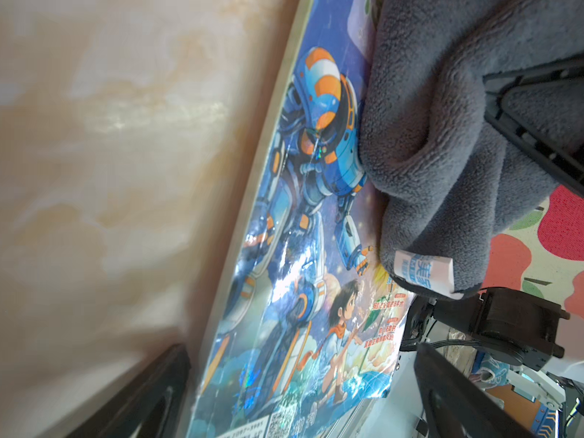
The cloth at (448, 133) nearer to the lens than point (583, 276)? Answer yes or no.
Yes.
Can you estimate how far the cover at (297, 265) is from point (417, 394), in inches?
24.4
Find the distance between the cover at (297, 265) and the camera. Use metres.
0.113
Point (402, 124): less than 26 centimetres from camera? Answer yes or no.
Yes.
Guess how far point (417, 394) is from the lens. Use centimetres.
54.3
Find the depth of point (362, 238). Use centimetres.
14.9
